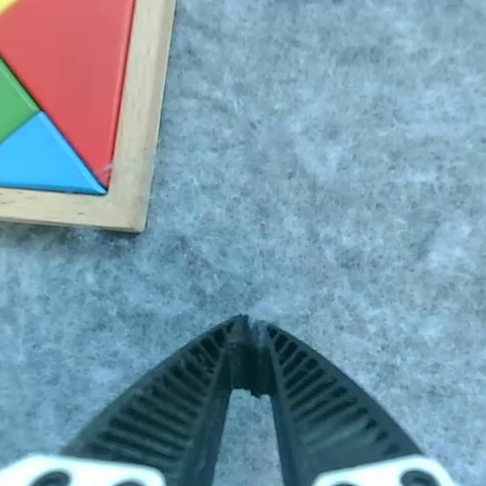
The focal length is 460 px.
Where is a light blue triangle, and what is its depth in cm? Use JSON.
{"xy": [33, 159], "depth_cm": 13.7}
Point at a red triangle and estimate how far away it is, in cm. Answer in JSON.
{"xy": [63, 46], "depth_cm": 14.2}
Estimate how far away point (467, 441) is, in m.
0.127
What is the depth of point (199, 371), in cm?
10.3
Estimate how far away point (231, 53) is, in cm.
14.8
